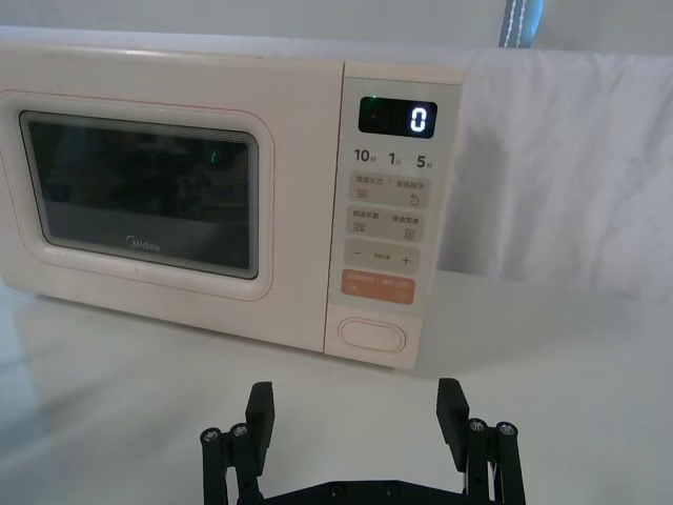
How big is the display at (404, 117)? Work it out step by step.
Real span ~ 5.2 cm
Endpoints: (360, 113), (434, 121)
Apparent span = sqrt((434 - 360)**2 + (121 - 113)**2) = 74 px
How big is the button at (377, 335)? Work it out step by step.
Real span ~ 5.6 cm
Endpoints: (339, 330), (404, 340)
Apparent span = sqrt((404 - 339)**2 + (340 - 330)**2) = 66 px
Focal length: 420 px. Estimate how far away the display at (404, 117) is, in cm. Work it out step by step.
Depth = focal length * real span / apparent span = 420 * 5.2 / 74 = 29.5 cm
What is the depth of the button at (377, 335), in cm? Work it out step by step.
Depth = focal length * real span / apparent span = 420 * 5.6 / 66 = 35.6 cm
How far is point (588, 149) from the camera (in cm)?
55.9
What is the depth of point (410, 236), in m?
0.32
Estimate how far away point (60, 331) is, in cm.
39.1
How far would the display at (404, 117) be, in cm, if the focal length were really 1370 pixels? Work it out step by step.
Depth = focal length * real span / apparent span = 1370 * 5.2 / 74 = 96.3 cm
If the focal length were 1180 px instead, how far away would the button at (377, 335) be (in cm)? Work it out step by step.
Depth = focal length * real span / apparent span = 1180 * 5.6 / 66 = 100.1 cm
